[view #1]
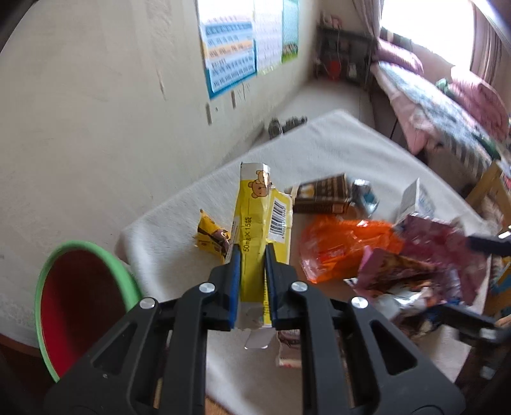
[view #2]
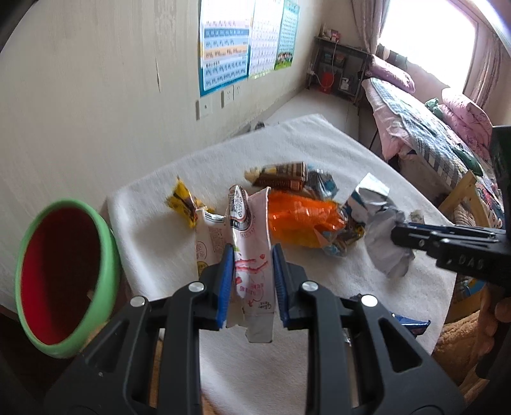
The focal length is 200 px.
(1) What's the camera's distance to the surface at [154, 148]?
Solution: 584 millimetres
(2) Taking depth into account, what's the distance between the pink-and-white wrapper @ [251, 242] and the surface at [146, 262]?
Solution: 162 millimetres
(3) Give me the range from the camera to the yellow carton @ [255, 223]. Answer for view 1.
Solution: 125 millimetres
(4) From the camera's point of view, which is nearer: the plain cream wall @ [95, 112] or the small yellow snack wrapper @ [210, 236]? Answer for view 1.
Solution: The small yellow snack wrapper
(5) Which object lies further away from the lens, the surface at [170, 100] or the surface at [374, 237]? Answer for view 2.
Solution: The surface at [170, 100]
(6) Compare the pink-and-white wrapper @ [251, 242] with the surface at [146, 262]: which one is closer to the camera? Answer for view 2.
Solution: The pink-and-white wrapper @ [251, 242]
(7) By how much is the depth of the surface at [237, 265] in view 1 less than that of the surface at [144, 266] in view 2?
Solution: 97 millimetres
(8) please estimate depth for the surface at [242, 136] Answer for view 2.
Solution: 396 millimetres
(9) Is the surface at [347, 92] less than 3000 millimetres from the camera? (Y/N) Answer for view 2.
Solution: Y
